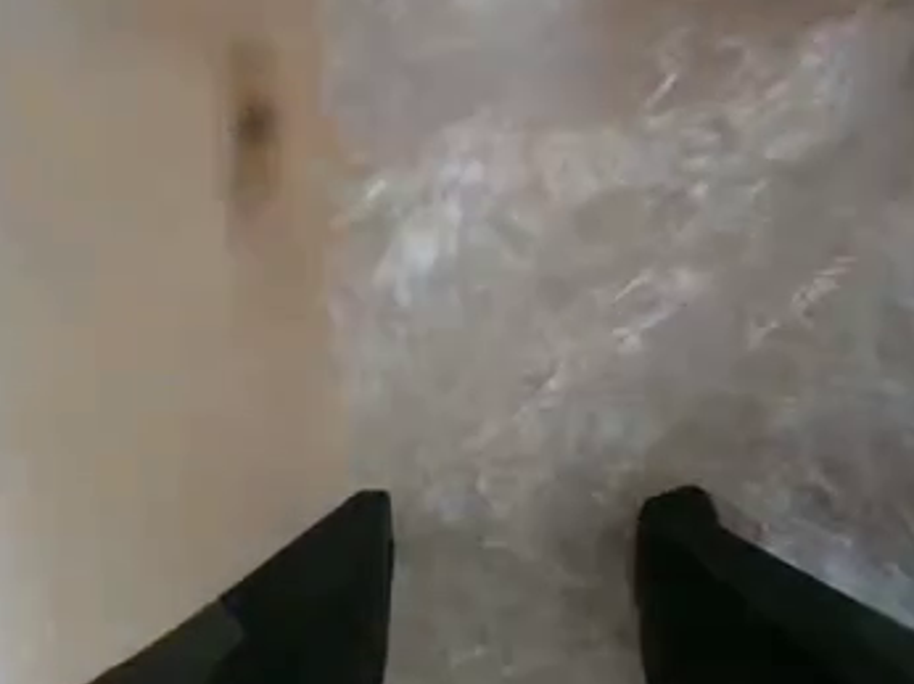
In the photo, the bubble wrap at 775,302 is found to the right of the gripper.
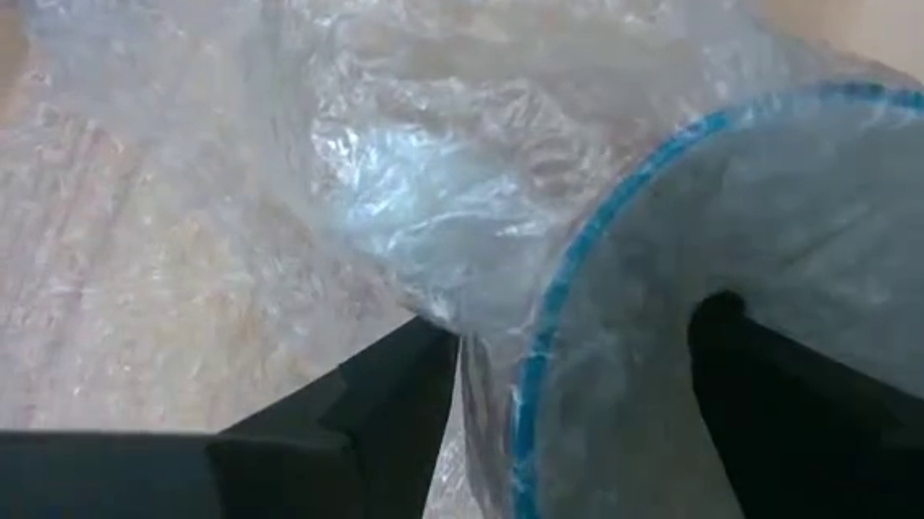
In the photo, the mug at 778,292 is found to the right of the gripper.
